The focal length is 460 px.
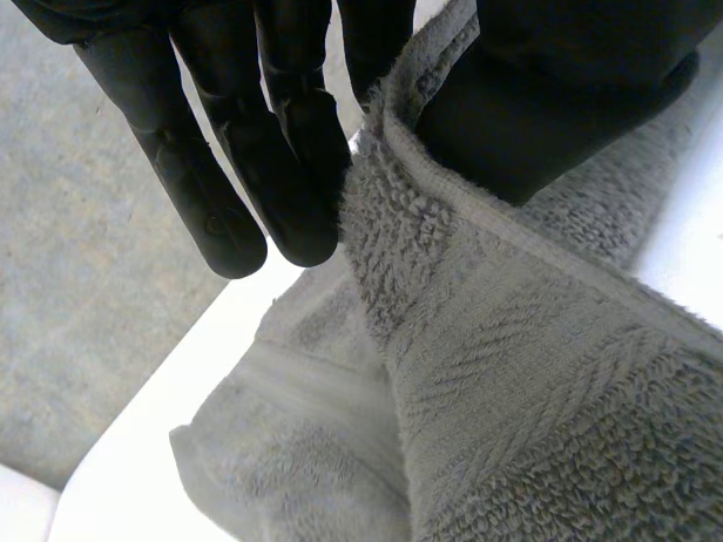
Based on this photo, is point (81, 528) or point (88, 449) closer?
point (81, 528)

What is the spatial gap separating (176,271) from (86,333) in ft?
0.435

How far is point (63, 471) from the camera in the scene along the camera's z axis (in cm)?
56.9

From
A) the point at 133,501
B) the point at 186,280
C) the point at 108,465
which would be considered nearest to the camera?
the point at 133,501

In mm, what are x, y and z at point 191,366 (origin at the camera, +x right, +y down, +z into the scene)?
(-190, 107, 514)

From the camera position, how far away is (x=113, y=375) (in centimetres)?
59.1

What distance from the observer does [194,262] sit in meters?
0.624

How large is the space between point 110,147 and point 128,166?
2.9 centimetres

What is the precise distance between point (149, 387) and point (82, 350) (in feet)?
0.316

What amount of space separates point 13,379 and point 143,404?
0.523 ft

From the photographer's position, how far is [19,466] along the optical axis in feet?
1.805

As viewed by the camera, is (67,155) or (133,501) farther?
(67,155)

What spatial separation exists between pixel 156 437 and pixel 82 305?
9.04 inches

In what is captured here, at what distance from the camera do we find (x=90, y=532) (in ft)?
1.303

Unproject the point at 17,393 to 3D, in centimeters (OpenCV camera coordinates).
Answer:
(-41.5, 14.8, 54.6)

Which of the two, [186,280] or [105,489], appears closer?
[105,489]

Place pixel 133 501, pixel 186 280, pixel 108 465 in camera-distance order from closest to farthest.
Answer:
1. pixel 133 501
2. pixel 108 465
3. pixel 186 280

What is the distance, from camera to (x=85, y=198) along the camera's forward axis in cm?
56.1

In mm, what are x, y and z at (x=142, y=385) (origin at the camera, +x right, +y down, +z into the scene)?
(-290, 152, 604)

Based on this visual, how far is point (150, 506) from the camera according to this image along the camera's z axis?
0.354 m

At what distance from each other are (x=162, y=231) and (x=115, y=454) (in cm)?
27.4

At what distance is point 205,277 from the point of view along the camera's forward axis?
24.87 inches

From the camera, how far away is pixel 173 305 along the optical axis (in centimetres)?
61.6
